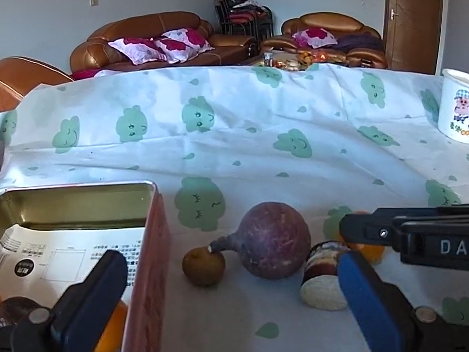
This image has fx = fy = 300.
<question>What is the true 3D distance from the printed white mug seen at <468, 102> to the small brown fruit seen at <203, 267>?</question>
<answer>Roughly 42.1 cm.</answer>
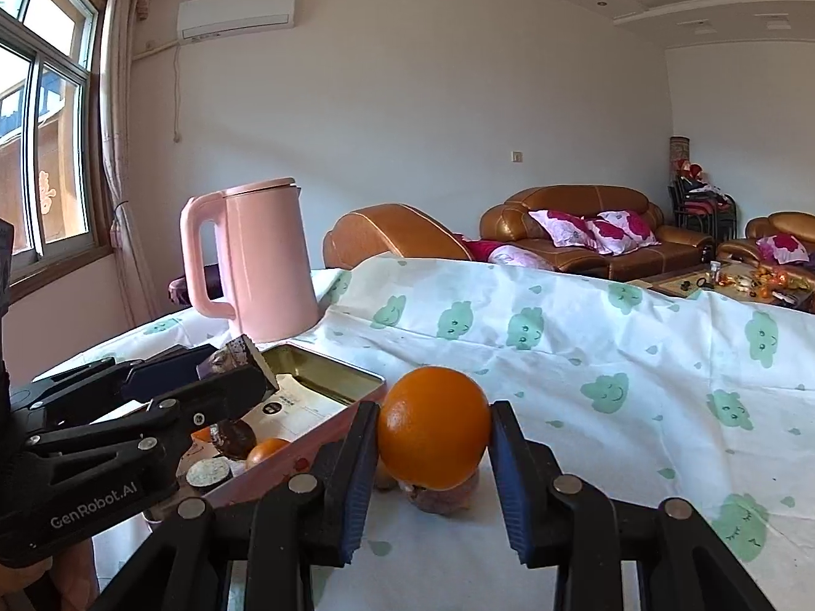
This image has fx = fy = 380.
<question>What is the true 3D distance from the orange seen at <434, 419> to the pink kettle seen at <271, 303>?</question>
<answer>Roughly 43.0 cm.</answer>
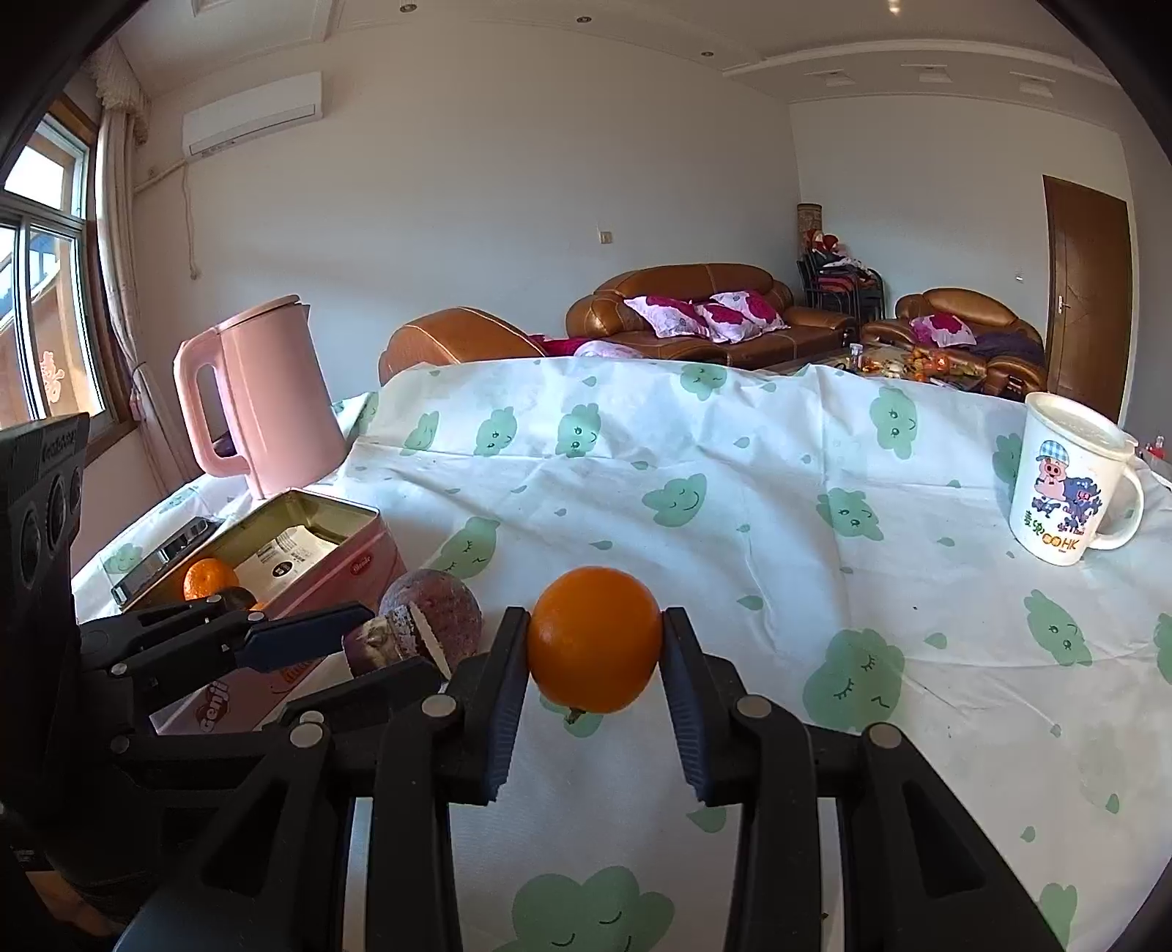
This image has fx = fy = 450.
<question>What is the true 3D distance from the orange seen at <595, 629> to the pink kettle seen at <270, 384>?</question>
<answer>Roughly 47.3 cm.</answer>
